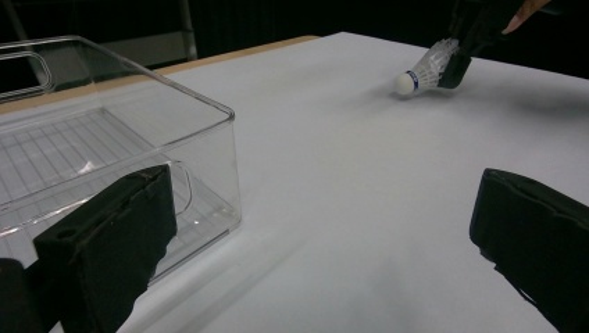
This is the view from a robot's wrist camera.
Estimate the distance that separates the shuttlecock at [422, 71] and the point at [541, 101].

0.174 metres

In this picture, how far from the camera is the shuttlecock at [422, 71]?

0.360 metres

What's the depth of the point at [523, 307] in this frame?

0.158 metres

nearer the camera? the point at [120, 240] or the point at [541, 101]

the point at [120, 240]

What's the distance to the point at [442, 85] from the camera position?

0.366 metres

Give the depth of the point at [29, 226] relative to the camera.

0.105 metres

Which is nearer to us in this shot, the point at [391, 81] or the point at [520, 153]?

the point at [520, 153]

